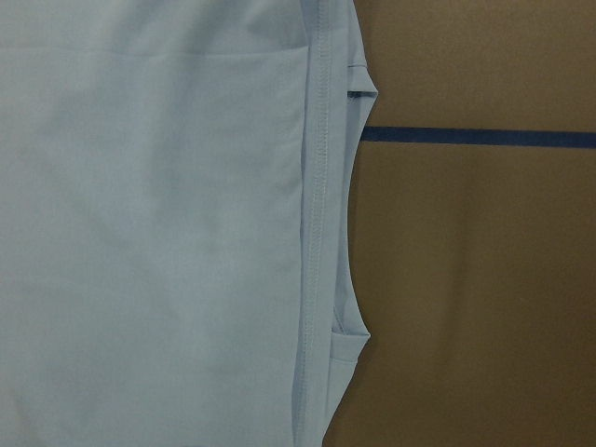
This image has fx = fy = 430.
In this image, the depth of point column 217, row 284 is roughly 11.7 inches.
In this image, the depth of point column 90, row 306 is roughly 12.3 inches.
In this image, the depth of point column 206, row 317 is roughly 11.7 inches.
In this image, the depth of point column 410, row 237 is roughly 11.1 inches.
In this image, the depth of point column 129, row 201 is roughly 12.2 inches.
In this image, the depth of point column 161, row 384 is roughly 11.9 inches.
